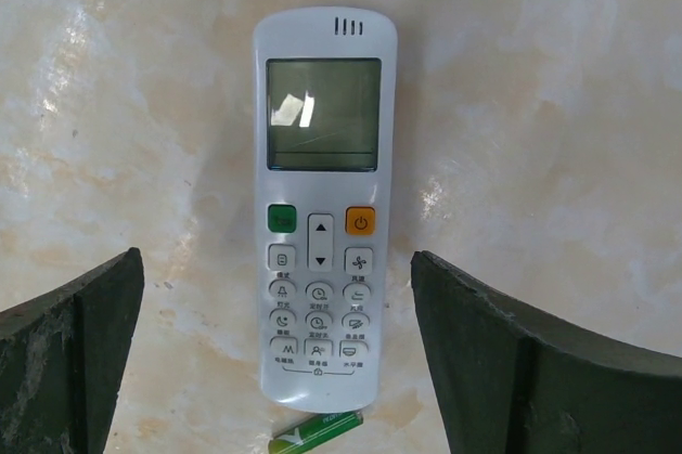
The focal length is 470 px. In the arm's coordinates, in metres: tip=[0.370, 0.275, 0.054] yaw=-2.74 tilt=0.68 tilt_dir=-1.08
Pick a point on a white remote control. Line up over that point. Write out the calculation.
White remote control: at (324, 48)
Where the gripper would land: (279, 248)
Offset right in the picture ≈ 0.014 m
Offset up in the picture ≈ 0.066 m
Picture right, in the arm's axes = (cos(yaw), sin(yaw)) = (cos(-2.74), sin(-2.74)) = (-0.920, -0.391)
Picture up, in the arm's axes = (-sin(yaw), cos(yaw)) = (0.391, -0.920)
Move = offset right × picture right + offset up × picture up = 0.014 × (-0.920, -0.391) + 0.066 × (0.391, -0.920) = (0.013, -0.066) m
Goal = tip + move = (0.370, 0.275) + (0.013, -0.066) = (0.383, 0.209) m
Length of the move = √(0.013² + (-0.066)²) = 0.067 m
Lined up to begin with (within 0.02 m)? 0.067 ≥ 0.02, so no
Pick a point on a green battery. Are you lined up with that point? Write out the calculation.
Green battery: at (312, 432)
Where the gripper would land: (279, 248)
Offset right in the picture ≈ 0.013 m
Offset up in the picture ≈ -0.087 m
Picture right, in the arm's axes = (cos(yaw), sin(yaw)) = (cos(-2.74), sin(-2.74)) = (-0.920, -0.391)
Picture up, in the arm's axes = (-sin(yaw), cos(yaw)) = (0.391, -0.920)
Move = offset right × picture right + offset up × picture up = 0.013 × (-0.920, -0.391) + (-0.087) × (0.391, -0.920) = (-0.046, 0.075) m
Goal = tip + move = (0.370, 0.275) + (-0.046, 0.075) = (0.324, 0.350) m
Length of the move = √((-0.046)² + 0.075²) = 0.088 m
Lined up (within 0.02 m)? 0.088 ≥ 0.02, so no
